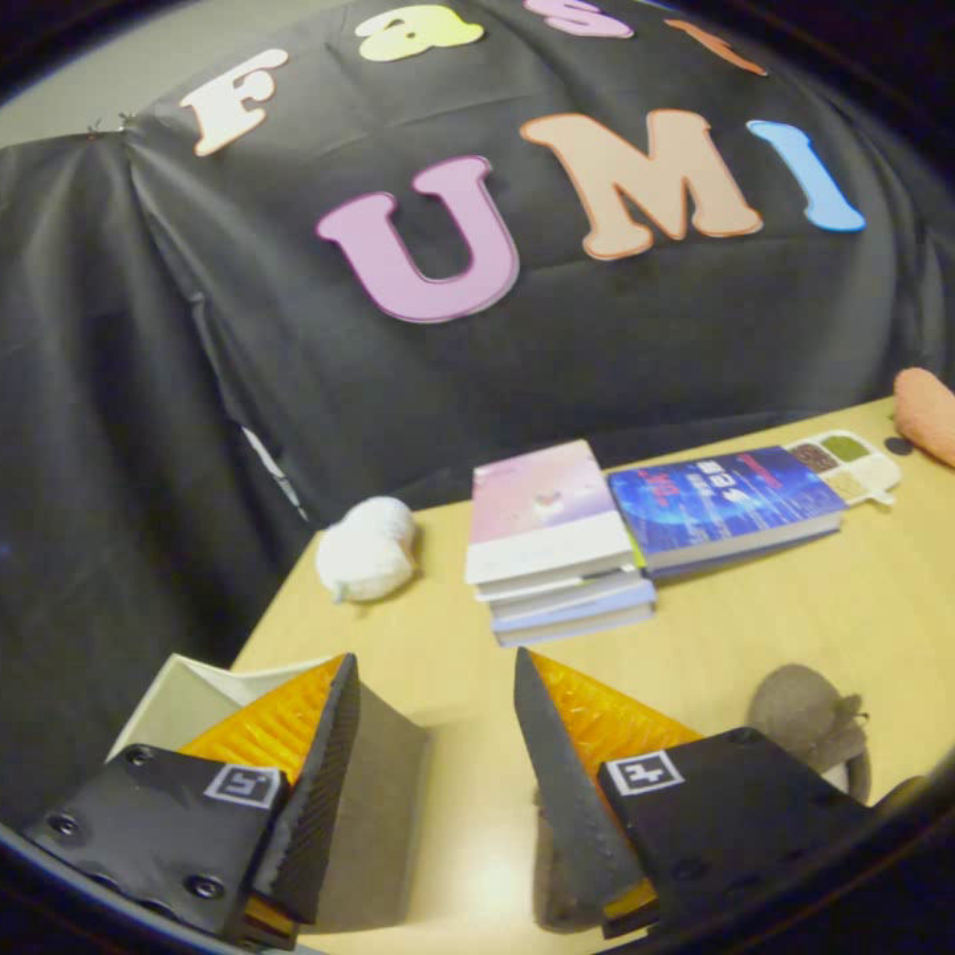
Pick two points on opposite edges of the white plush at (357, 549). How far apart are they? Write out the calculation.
Physical size ≈ 12.3 cm
Endpoints: (317, 549), (411, 549)
Size in the image = 411 − 317 = 94 px
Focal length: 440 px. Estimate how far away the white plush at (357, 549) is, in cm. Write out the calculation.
Depth = focal length × physical size ÷ size in the image = 440 × 12.3 ÷ 94 = 57.6 cm
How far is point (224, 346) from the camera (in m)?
0.71
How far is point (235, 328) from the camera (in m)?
0.69
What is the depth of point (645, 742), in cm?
7.8
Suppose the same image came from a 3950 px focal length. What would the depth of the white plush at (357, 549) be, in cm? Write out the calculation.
Depth = focal length × physical size ÷ size in the image = 3950 × 12.3 ÷ 94 = 516.9 cm
